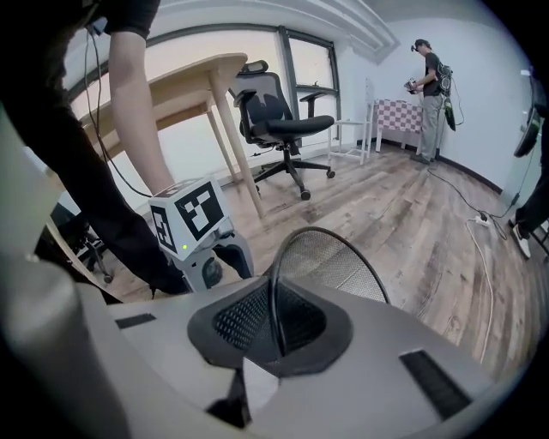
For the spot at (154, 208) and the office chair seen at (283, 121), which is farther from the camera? The office chair seen at (283, 121).
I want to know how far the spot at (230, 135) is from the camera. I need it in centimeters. 48.0 centimeters.
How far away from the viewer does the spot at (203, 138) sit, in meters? 1.192 meters.
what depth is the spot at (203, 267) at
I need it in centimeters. 16.1 centimeters.
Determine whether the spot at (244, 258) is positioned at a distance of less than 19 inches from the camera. Yes.
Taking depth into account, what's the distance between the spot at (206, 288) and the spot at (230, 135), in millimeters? 559 millimeters.
